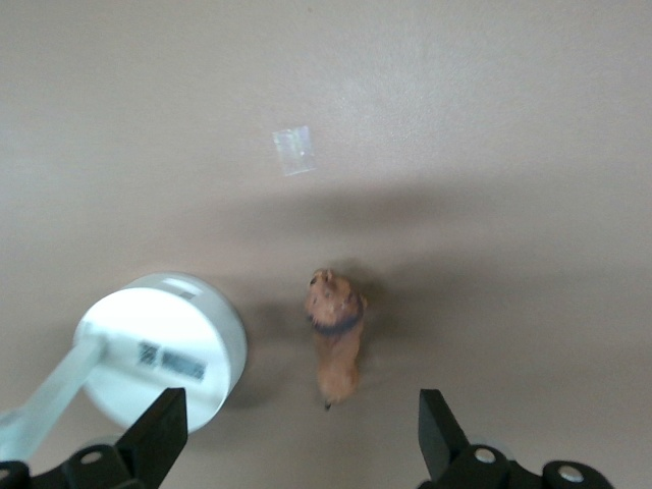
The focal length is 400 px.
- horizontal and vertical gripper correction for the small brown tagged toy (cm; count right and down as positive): (1.3, -2.7)
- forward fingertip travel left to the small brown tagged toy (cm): 5.1
